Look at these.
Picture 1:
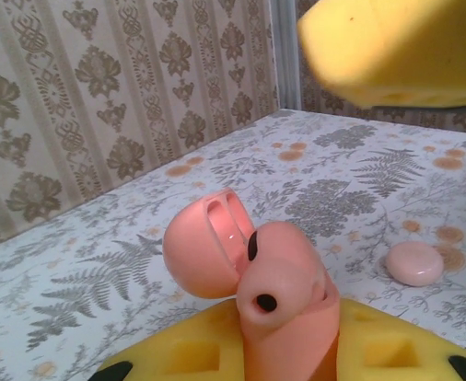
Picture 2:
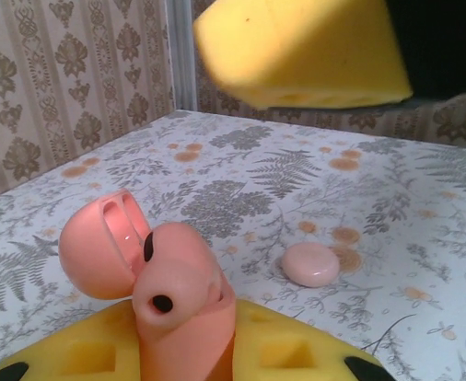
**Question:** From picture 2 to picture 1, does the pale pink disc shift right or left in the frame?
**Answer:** right

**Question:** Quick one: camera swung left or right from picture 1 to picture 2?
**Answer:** right

